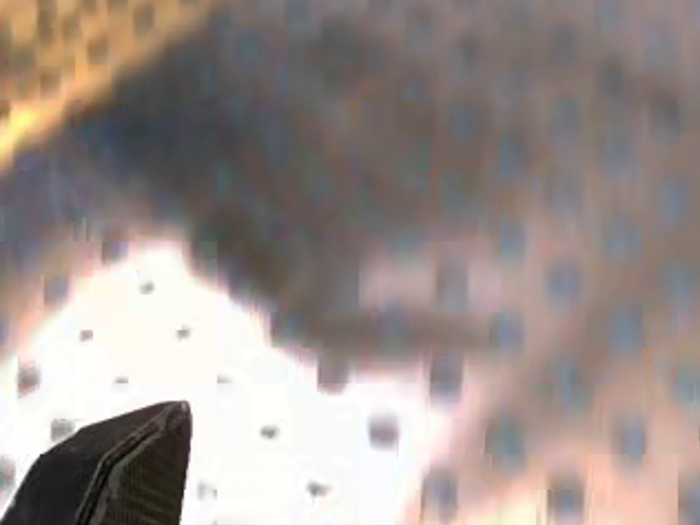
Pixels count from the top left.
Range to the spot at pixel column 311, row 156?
192 millimetres

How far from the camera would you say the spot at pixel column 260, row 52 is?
212 millimetres

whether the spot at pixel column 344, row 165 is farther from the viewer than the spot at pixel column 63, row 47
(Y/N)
N

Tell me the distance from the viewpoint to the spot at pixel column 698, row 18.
196 millimetres

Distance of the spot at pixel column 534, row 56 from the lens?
198 millimetres

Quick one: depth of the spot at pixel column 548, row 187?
177 millimetres

